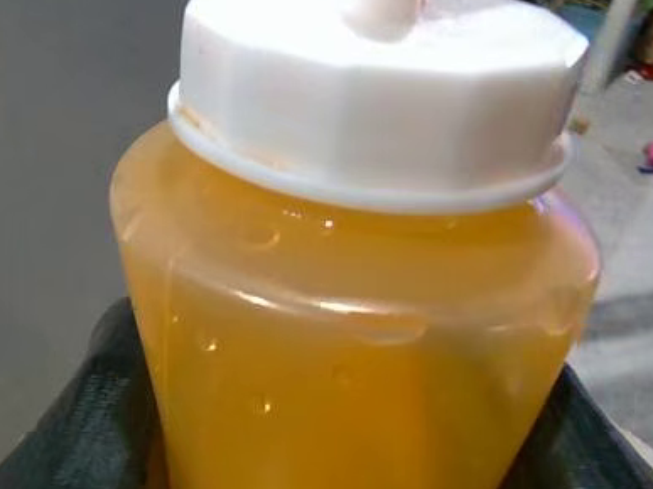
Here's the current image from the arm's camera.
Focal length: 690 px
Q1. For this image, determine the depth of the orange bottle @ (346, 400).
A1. 56 mm.

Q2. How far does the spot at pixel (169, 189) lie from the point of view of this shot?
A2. 61 mm.

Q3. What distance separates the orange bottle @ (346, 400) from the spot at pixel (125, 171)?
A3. 30 mm.

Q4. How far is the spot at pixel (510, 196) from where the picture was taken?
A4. 61 mm.

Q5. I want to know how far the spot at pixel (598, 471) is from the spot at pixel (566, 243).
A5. 21 mm.

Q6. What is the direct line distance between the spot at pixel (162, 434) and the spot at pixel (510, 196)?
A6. 39 mm.

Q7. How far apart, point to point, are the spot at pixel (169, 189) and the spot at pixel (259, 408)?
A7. 21 mm.

